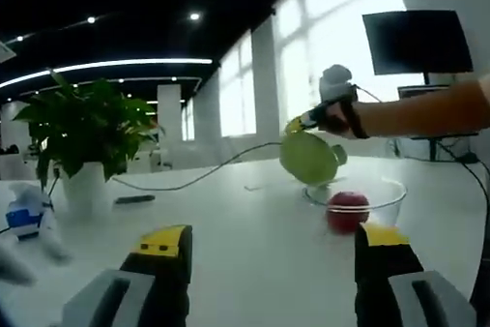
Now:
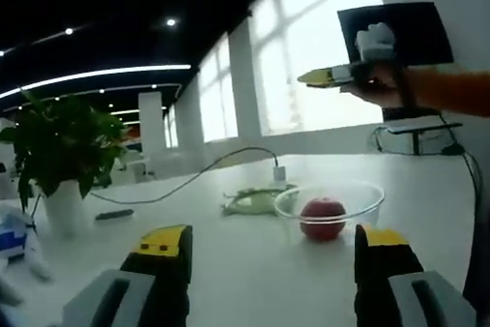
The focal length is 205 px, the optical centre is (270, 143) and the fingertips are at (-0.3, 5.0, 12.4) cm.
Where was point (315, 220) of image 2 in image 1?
[342, 208]
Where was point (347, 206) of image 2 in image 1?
[371, 199]
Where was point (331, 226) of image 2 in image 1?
[356, 217]
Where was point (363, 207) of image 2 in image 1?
[387, 200]
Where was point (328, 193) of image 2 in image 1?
[352, 188]
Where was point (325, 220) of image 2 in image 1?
[352, 209]
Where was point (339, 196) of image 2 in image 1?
[363, 191]
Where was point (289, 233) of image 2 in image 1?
[309, 225]
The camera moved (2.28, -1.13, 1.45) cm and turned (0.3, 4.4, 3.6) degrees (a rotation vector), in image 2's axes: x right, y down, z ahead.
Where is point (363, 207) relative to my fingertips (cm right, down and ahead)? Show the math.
In image 1: (387, 200)
Lens distortion: too large to triangulate
Depth ≈ 28.1 cm
Right of the camera ≈ 14.4 cm
Down from the camera ≈ 9.9 cm
Offset = (right, down, depth) − fingertips = (14.4, 9.9, 28.1) − (-0.3, 5.0, 12.4) = (14.7, 4.9, 15.7) cm
Between the fingers? no
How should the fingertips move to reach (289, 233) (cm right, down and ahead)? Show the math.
In image 1: (309, 225)
Lens distortion: too large to triangulate
Depth ≈ 31.2 cm
Right of the camera ≈ 3.1 cm
Down from the camera ≈ 14.9 cm
Offset = (right, down, depth) − fingertips = (3.1, 14.9, 31.2) − (-0.3, 5.0, 12.4) = (3.4, 9.9, 18.8) cm
Between the fingers? no
